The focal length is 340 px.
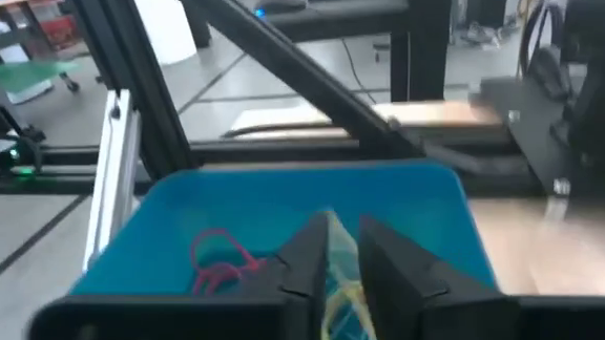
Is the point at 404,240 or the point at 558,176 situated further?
the point at 558,176

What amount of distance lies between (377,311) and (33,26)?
168.65 inches

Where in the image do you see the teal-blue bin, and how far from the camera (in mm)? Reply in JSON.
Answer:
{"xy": [414, 212], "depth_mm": 200}

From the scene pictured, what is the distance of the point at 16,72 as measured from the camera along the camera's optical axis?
9.889ft

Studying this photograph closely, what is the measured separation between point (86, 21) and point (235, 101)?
2.450 meters

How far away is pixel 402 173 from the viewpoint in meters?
0.197

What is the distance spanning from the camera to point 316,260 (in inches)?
2.84

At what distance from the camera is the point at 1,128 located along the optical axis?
1.244ft

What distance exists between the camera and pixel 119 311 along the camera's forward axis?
0.036m

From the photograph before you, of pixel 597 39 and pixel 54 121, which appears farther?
pixel 54 121

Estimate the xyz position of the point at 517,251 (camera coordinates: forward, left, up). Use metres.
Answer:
(0.215, -0.138, -0.052)

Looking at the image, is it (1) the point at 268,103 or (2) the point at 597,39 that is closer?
(2) the point at 597,39

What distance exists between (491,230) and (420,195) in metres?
0.077

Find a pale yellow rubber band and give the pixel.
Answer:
(342, 284)

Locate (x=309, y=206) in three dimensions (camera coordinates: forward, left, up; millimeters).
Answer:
(222, -5, -23)

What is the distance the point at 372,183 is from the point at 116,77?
0.206 m

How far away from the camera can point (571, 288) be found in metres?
0.189

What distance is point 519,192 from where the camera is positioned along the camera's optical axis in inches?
9.91

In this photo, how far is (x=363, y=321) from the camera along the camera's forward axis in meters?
0.183
